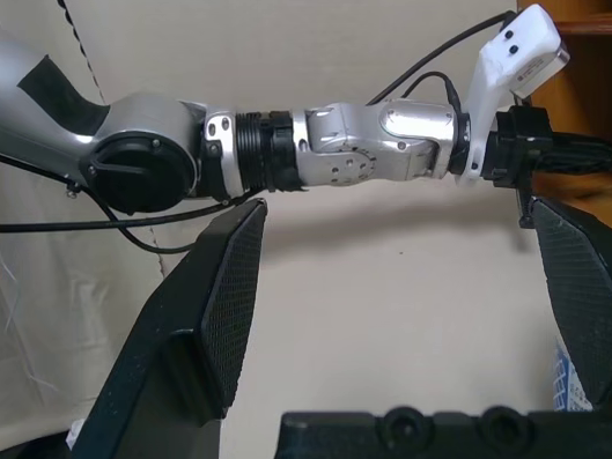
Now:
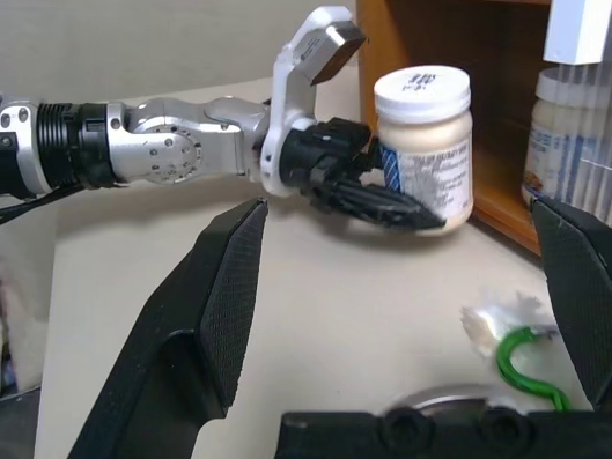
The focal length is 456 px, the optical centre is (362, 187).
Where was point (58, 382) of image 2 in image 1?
[229, 439]
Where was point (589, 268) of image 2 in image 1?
on the gripper
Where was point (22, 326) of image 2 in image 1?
hidden
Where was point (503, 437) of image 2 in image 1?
on the gripper
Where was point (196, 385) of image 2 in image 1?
on the gripper
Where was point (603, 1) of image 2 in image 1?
out of view
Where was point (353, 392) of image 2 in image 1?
out of view
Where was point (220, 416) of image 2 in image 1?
on the gripper
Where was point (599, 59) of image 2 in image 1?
out of view
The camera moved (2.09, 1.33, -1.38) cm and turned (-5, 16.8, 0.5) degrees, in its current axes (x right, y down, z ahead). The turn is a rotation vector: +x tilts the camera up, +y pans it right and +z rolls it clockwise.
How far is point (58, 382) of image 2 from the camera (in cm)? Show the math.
Match in image 1: (229, 439)
Lens distortion: small
Without the rotation = (229, 439) rotated by (5, -16.8, -0.5) degrees = (79, 422)
Disparity in y = 422 - 382 = 40 px
Pixels from centre = 422 - 187 = 235 px
Depth = (focal length * move down - pixels from centre * move ahead) / disparity = (456 * 1.33 - 235 * (-1.38)) / 40 = (606.48 - (-324.3)) / 40 = 930.78 / 40 = 23.3 cm
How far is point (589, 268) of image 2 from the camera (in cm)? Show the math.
Match in image 1: it moves with the camera, so can't triangulate
Estimated depth ~ 8.0 cm
